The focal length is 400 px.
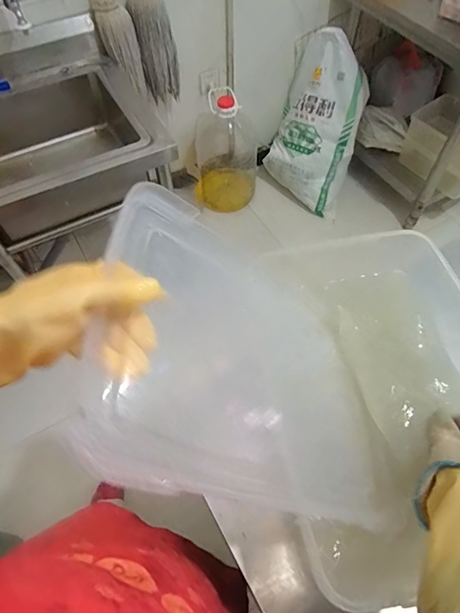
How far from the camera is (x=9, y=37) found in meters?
1.15

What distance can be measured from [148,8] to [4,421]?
4.436 feet

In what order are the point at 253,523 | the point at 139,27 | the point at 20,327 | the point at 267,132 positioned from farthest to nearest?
the point at 267,132, the point at 139,27, the point at 253,523, the point at 20,327

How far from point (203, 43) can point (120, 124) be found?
16.64 inches

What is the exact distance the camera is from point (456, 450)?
0.41 m

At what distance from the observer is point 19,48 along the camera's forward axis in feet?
3.84

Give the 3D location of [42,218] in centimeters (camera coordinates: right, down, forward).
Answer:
(-49.8, -23.4, 106.6)

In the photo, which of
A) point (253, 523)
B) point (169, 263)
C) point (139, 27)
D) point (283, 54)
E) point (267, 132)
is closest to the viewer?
point (169, 263)

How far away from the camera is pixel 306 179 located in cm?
171.2

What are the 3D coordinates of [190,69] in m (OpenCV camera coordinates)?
(-0.147, -0.884, 1.499)

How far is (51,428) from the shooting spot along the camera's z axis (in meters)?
1.30

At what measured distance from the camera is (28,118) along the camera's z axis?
1.26m

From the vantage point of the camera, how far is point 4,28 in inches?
44.79

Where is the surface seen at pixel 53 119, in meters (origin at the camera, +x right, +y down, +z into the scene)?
(-0.568, -0.602, 1.293)

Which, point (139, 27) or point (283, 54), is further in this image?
point (283, 54)

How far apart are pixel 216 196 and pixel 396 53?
101.9 cm

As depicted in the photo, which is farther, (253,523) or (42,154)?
(42,154)

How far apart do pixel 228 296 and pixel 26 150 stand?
116.6cm

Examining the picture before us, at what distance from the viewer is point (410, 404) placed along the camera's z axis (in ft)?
1.71

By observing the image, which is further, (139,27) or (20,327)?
(139,27)

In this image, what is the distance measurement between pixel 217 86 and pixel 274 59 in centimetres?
25.6

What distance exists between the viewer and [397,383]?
537 millimetres

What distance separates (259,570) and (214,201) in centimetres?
155.2
